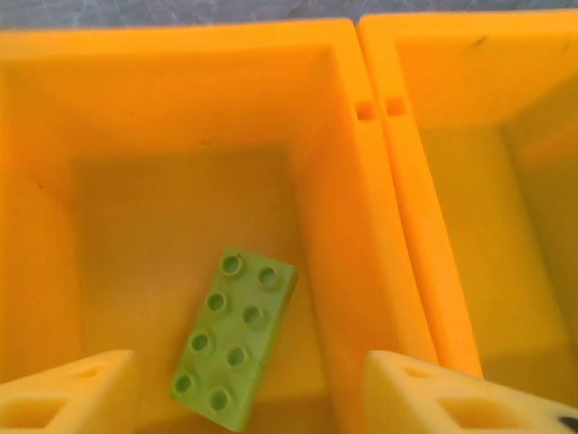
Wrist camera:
Prompt: Tell the distance of the fingers tips to the lime lego. Measure in mm.
Response: Approx. 67 mm

